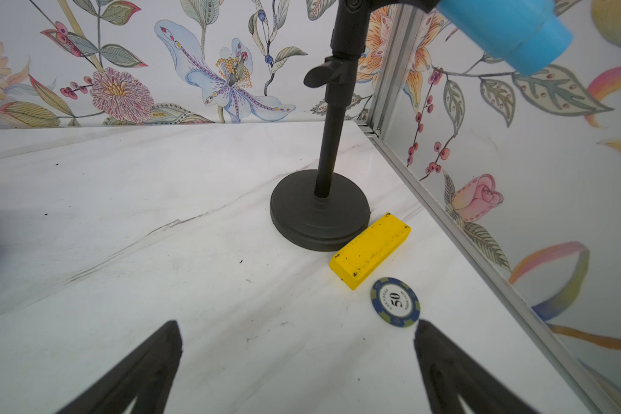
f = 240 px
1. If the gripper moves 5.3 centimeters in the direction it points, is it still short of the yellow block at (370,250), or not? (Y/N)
Y.
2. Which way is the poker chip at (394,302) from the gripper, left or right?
right
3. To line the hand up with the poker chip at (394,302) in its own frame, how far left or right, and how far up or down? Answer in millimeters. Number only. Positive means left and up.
[-82, -73]
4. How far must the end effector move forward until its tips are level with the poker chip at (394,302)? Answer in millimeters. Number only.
84
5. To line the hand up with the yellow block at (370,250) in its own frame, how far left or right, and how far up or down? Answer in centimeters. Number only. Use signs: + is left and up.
[-6.8, -4.8]
